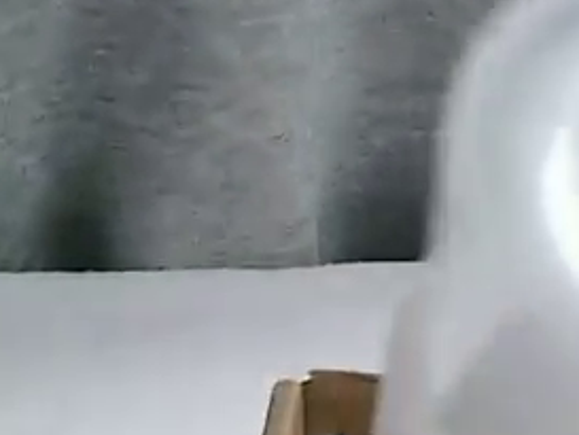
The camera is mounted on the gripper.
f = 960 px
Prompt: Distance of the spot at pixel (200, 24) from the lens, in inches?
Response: 10.6 in

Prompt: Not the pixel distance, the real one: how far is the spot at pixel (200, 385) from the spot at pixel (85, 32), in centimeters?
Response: 10.0 cm

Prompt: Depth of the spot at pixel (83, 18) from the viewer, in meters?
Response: 0.269 m

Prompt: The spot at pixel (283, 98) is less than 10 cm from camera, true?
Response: No

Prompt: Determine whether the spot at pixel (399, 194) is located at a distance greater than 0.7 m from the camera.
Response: No

